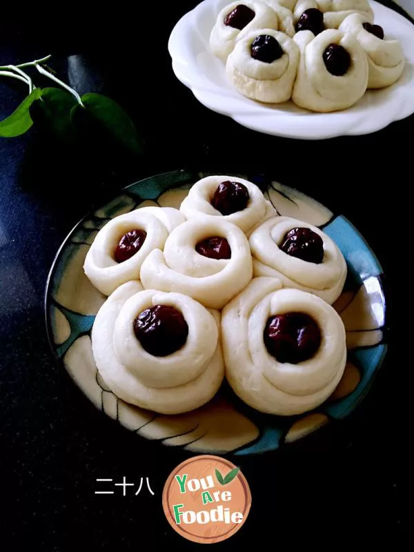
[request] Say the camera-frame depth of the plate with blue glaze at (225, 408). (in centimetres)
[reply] 50.1
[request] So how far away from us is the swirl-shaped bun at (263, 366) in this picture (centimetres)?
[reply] 48.5
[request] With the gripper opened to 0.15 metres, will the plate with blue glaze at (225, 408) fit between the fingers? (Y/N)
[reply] N.
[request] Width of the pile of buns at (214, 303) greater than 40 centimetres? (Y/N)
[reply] N.
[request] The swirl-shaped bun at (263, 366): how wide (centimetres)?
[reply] 8.5
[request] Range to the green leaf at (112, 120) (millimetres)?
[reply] 662
